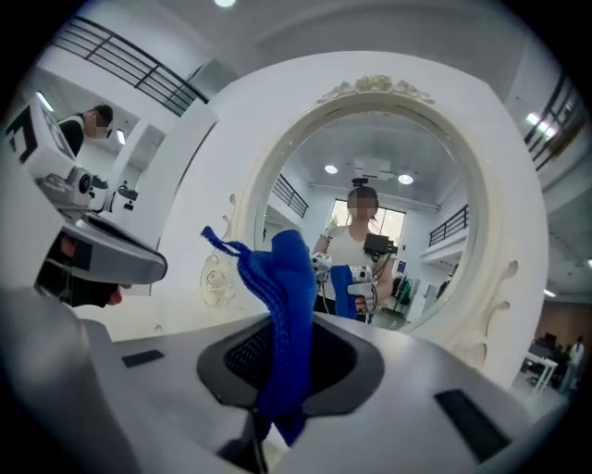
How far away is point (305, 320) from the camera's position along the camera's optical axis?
8.0cm

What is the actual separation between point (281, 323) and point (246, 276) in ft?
0.137

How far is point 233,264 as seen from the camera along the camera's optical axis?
299 mm

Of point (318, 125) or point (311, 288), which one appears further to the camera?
point (318, 125)

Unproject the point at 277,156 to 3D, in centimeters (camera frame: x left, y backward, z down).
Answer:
(5.0, -33.9, -22.2)

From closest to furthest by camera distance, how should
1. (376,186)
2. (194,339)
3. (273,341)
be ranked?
(194,339) < (273,341) < (376,186)

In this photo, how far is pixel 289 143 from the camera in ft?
1.104

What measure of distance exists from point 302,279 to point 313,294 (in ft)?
0.043

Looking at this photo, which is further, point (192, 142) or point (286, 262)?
point (192, 142)

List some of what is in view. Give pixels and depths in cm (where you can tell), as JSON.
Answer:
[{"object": "blue cloth", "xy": [282, 324], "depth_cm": 8.0}, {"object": "mirror", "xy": [378, 241]}]

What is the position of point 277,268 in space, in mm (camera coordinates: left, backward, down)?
(14, -96, 20)

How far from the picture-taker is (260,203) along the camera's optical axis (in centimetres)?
33.8

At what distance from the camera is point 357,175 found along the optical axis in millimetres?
5424

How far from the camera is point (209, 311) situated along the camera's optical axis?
1.024 ft

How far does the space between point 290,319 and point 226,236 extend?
31.7 centimetres

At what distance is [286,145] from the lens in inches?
13.23

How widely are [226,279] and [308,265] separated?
28.1 cm

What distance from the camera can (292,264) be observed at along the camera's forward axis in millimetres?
94
